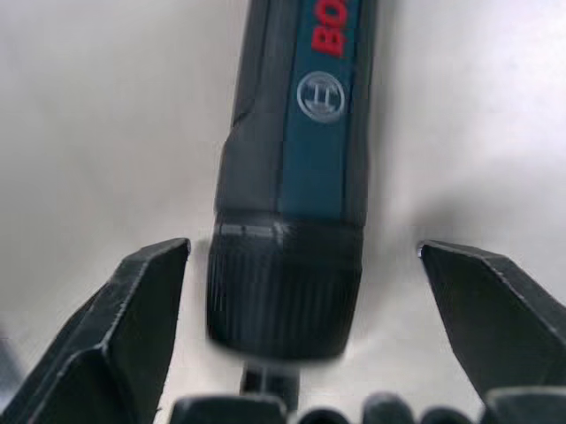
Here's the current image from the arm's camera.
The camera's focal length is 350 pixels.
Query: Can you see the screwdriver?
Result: Yes
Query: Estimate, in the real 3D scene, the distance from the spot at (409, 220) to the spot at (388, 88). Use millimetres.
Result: Approx. 41 mm
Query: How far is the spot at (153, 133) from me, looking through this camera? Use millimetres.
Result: Approx. 111 mm
